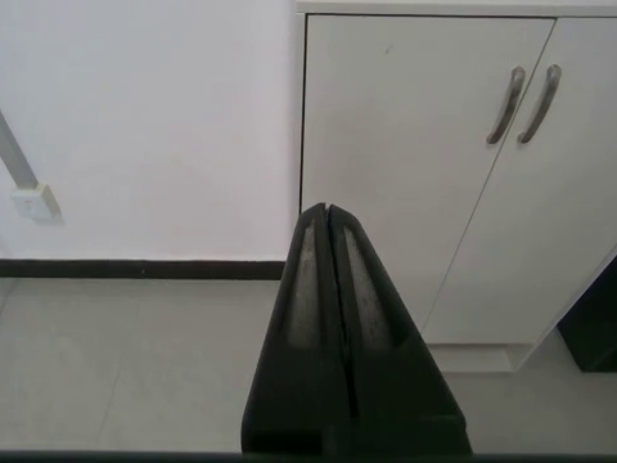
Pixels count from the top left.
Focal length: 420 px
What's the range from the camera to point (486, 380), in inches? Return JSON.
Answer: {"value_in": 37.4}
Of point (7, 299) and point (205, 394), which one is farther from the camera? Return JSON.
Answer: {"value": "point (7, 299)"}
Please tell me the depth of point (223, 134) as seen from the camera. Use inches. Return JSON.
Answer: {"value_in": 31.7}
Camera distance of point (400, 31), in inches? Return JSON.
Answer: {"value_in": 16.0}
please estimate depth for point (490, 272)
Use inches. Return JSON.
Answer: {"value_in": 27.3}
